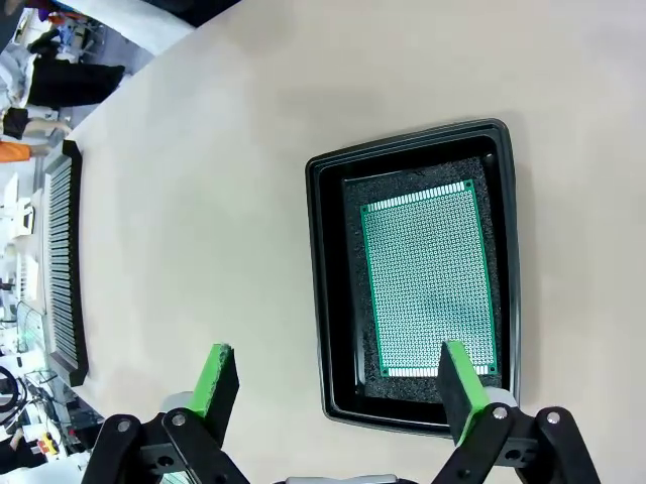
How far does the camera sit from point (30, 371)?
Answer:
approximately 1.315m
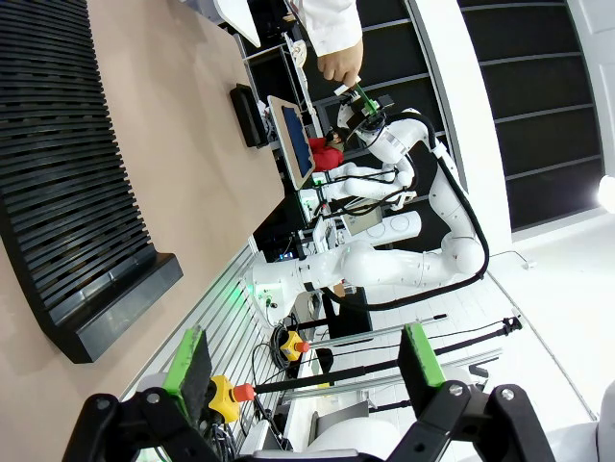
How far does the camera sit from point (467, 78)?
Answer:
approximately 4.128m
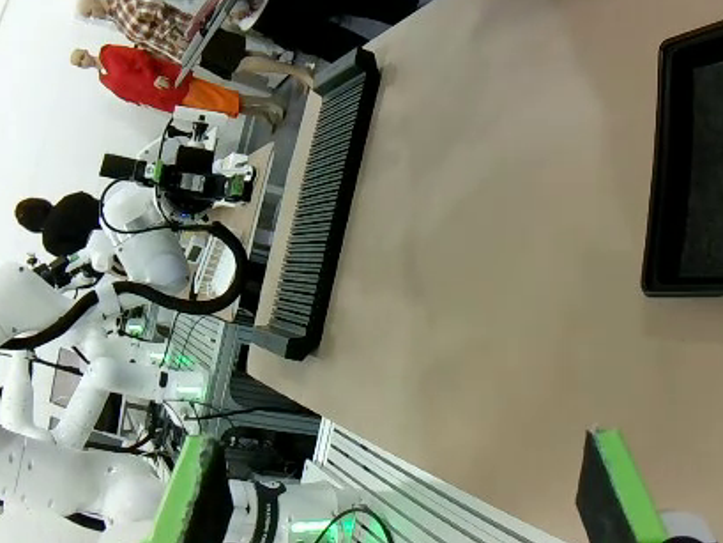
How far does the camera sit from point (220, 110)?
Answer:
approximately 4.698m
